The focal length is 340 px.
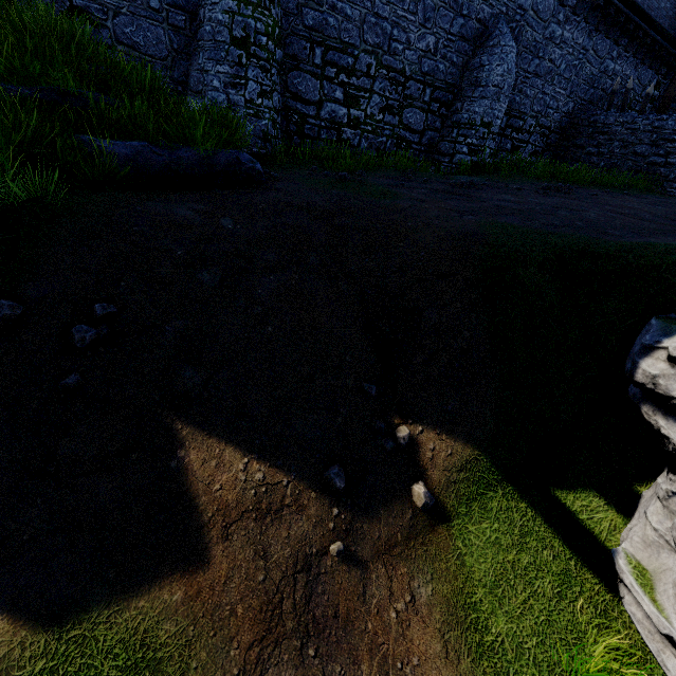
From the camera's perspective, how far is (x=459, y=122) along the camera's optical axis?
1446cm

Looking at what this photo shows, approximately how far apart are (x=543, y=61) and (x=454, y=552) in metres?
20.6

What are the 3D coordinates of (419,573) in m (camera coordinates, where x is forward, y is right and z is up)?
(4.30, 1.04, -2.99)

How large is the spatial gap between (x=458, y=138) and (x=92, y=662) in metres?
17.9

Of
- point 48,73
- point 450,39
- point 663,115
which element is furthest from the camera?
point 663,115

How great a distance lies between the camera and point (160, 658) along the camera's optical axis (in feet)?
9.71

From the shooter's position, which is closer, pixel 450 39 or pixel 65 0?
pixel 65 0

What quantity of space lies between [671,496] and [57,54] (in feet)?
34.4

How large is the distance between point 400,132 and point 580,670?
16153mm

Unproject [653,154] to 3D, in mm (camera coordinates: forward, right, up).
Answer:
(15364, 14365, 8341)

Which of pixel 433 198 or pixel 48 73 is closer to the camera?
pixel 48 73

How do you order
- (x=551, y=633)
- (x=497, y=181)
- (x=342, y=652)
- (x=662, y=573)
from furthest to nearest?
(x=497, y=181) → (x=551, y=633) → (x=662, y=573) → (x=342, y=652)

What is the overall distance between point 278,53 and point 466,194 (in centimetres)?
702

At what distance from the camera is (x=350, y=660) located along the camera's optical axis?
11.5ft

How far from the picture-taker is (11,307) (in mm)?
3814

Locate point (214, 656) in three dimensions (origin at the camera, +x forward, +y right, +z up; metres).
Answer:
(3.09, -1.13, -2.90)

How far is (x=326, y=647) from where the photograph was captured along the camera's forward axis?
3464 mm

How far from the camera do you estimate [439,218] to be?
6.97 meters

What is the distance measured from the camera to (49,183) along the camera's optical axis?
4.77 meters

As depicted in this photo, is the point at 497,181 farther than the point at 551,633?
Yes

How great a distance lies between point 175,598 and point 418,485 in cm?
310

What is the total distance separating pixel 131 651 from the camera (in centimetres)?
292

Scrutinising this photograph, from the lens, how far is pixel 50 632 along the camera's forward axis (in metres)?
2.81
